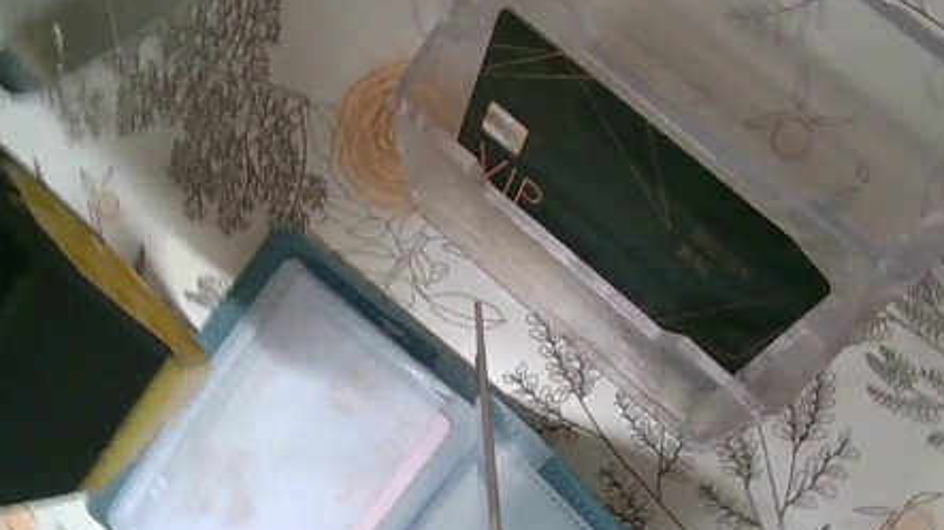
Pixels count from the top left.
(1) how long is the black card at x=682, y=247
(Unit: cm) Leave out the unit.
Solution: 8.2
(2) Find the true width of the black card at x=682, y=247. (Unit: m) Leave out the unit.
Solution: 0.031
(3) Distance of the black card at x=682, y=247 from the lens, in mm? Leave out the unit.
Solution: 168
